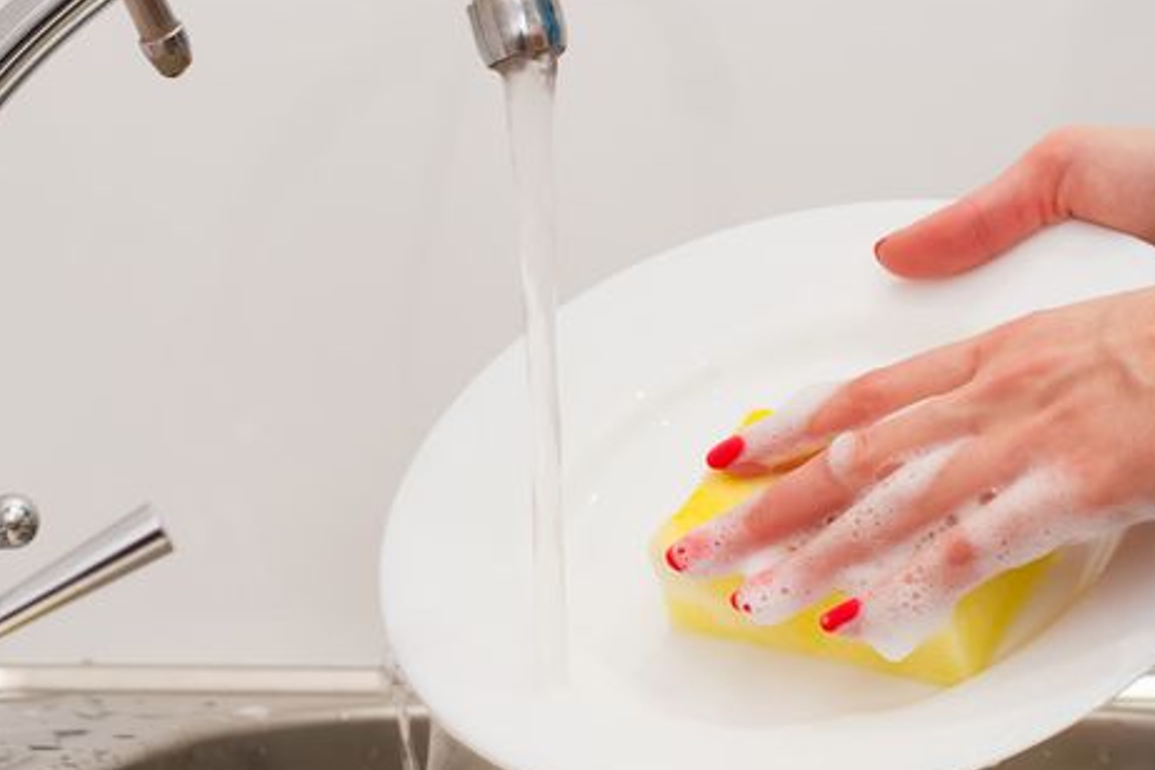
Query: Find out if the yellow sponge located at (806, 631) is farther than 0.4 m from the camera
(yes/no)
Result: yes
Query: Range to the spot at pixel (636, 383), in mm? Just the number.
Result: 940
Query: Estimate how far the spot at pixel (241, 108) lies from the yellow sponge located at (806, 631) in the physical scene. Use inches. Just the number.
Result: 14.1
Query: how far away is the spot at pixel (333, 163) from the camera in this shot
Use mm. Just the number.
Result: 1085
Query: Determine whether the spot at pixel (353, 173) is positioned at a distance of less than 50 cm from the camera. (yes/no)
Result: no
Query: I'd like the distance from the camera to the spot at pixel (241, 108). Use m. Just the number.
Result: 1.087
